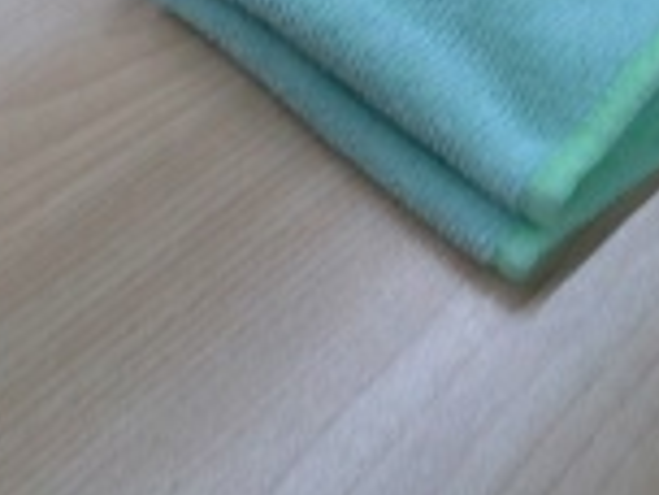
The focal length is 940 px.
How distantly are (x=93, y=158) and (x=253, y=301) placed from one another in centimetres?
5.1

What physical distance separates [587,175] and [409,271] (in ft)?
0.129

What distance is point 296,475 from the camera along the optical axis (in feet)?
0.551

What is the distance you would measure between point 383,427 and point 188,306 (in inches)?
1.80

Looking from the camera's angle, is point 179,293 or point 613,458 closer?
point 613,458

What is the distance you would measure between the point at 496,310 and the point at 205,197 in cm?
6.5

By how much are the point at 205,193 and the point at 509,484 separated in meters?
0.085

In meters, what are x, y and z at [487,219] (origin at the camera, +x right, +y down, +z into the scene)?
(0.031, -0.005, 0.182)

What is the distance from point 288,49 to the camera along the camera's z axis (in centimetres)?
20.2

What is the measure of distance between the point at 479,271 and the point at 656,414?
0.141 feet

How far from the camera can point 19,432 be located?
0.577 feet

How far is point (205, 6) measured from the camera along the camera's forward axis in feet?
0.692

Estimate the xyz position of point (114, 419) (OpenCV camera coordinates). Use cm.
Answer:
(-3.9, 3.2, 17.6)

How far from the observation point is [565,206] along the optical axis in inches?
6.80

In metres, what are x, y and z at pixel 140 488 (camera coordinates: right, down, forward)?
(-0.033, 0.043, 0.169)

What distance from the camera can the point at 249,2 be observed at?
0.648ft

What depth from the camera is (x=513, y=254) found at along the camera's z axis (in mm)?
179

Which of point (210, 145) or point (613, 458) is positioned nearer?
point (613, 458)

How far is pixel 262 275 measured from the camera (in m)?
0.188

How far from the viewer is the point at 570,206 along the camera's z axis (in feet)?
0.570
